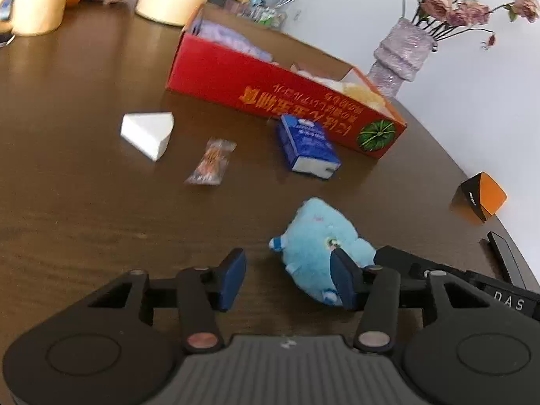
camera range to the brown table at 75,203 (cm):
15.5
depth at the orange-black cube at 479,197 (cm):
55.7
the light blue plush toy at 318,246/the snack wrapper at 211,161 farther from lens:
snack wrapper
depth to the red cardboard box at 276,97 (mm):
336
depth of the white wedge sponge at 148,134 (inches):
8.2
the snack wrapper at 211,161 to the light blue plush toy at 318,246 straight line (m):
0.117
